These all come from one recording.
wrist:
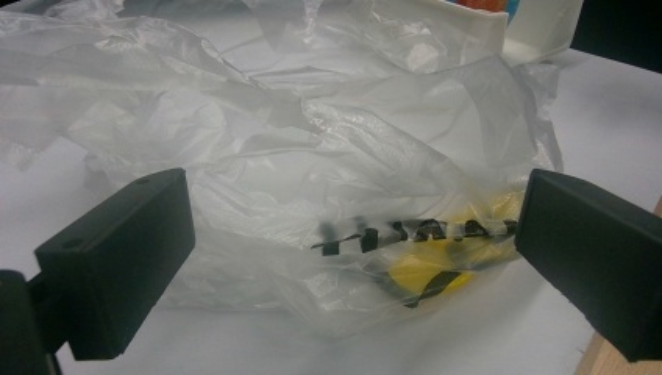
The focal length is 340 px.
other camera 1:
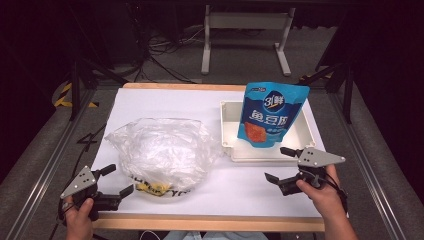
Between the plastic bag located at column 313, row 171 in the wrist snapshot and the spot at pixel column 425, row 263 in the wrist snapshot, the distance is 3.0 cm.
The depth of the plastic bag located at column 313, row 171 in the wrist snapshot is 5.7 cm.
